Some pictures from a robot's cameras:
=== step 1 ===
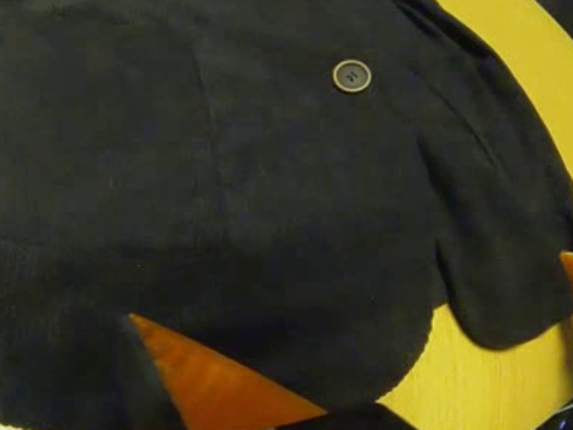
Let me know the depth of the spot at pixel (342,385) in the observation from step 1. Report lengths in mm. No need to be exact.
165
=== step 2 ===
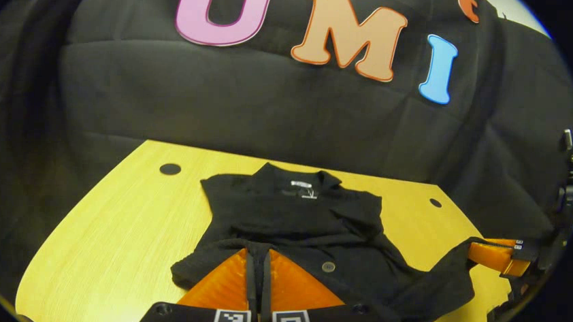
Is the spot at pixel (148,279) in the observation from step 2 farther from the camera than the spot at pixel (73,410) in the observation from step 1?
Yes
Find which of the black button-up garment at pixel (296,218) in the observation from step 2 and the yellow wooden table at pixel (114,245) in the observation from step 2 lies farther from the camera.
black button-up garment
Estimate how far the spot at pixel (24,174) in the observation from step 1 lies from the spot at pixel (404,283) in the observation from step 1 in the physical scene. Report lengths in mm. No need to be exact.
167
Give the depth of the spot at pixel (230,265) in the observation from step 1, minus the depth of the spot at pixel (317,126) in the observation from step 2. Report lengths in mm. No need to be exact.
-464
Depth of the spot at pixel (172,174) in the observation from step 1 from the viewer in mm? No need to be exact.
179
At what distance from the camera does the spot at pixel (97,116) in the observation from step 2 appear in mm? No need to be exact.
474
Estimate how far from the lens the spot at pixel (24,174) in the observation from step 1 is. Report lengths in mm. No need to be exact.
149
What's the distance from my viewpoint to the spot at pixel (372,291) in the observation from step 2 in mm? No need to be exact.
245
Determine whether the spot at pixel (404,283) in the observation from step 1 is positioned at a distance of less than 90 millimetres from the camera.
No
